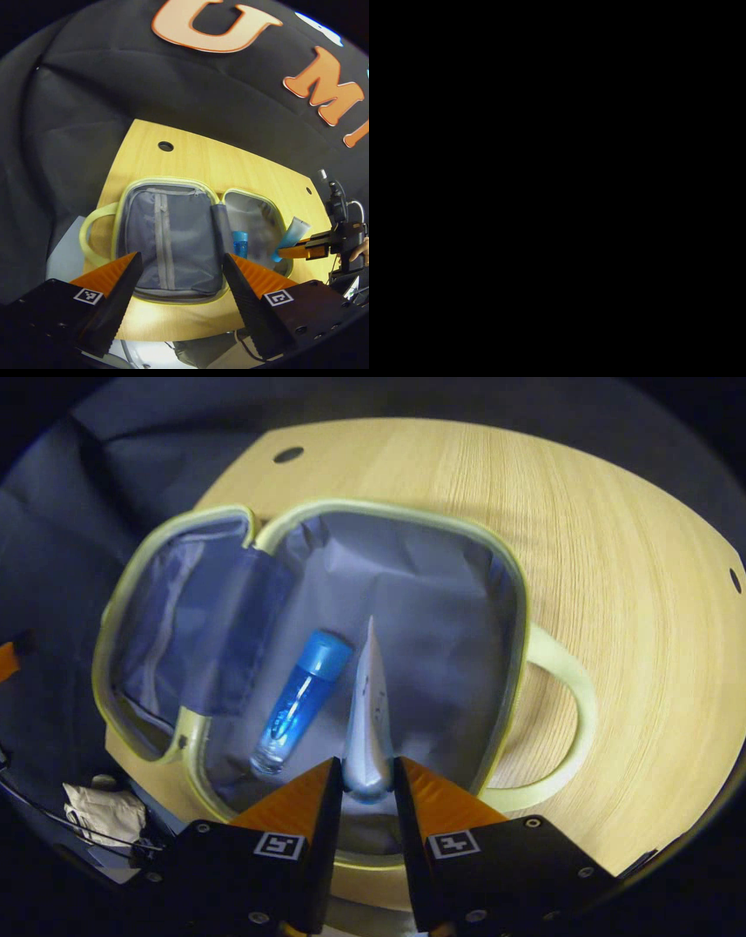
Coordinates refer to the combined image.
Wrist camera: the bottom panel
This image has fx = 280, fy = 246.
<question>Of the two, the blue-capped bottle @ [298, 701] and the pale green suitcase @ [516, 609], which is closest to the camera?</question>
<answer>The pale green suitcase, by the look of it.</answer>
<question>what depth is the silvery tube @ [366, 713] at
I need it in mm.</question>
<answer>Its depth is about 138mm.</answer>
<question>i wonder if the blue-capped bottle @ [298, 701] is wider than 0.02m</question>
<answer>yep</answer>
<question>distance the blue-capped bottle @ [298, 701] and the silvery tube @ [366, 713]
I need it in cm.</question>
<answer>Best guess: 9cm.</answer>
